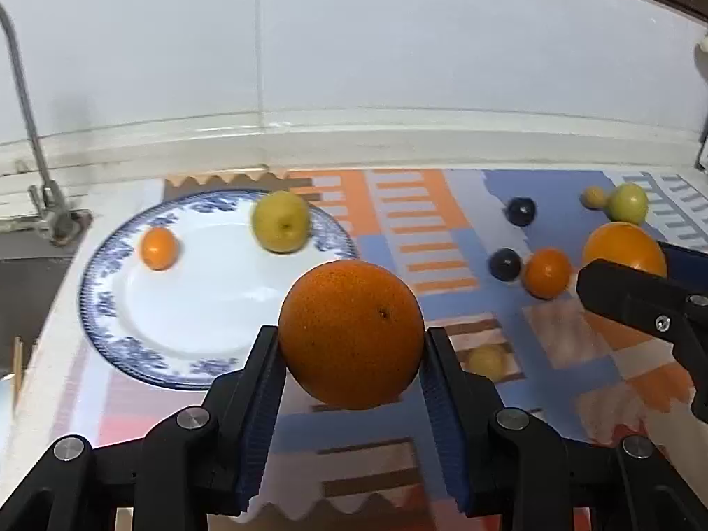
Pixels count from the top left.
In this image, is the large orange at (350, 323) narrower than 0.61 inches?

no

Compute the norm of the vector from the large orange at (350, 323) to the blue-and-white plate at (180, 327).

about 8.8 inches

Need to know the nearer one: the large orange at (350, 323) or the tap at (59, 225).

the large orange

